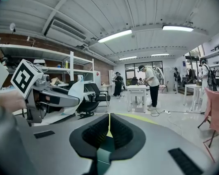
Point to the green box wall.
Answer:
[104,158]

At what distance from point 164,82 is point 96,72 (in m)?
5.44

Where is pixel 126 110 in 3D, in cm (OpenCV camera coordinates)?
(62.8, 83.0, 218.6)

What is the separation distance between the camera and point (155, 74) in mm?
1655

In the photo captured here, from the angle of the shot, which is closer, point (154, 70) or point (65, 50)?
point (154, 70)

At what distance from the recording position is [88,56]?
3297 millimetres

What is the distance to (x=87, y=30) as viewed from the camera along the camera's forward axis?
4.974ft

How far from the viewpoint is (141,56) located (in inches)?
173.50

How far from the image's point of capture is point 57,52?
1290 millimetres

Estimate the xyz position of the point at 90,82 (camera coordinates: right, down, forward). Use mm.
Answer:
(-781, -221, 2564)

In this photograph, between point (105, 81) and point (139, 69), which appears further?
point (105, 81)

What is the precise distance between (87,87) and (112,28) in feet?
9.43

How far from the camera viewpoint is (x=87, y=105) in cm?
160.5

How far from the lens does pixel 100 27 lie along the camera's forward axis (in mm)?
1726

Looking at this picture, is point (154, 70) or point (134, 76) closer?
point (154, 70)

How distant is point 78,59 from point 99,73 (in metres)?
1.25

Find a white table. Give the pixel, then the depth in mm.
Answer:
[139,88], 1774 mm

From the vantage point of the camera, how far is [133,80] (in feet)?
15.48

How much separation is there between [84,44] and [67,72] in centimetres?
151.5
